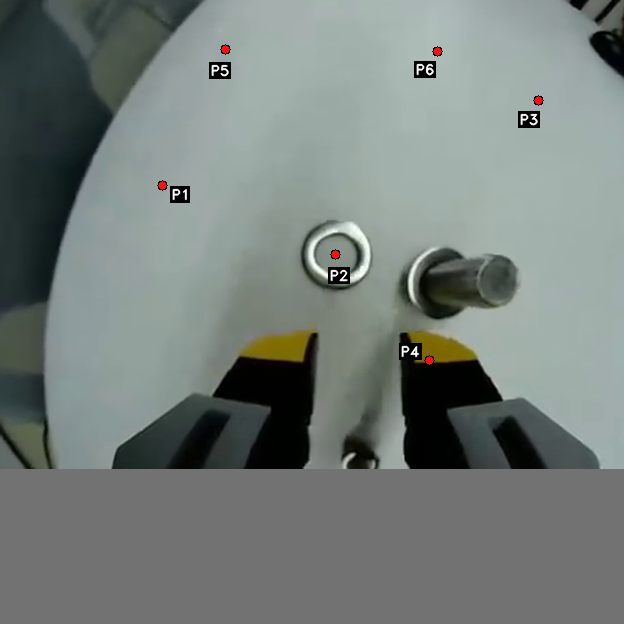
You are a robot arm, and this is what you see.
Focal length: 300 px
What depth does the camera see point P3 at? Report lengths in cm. 16.0
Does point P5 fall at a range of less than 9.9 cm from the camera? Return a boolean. false
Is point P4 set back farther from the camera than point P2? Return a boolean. false
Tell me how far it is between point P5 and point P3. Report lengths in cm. 24.3
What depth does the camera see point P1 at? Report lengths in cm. 16.1
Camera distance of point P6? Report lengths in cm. 17.0
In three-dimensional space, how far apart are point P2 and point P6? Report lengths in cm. 16.3
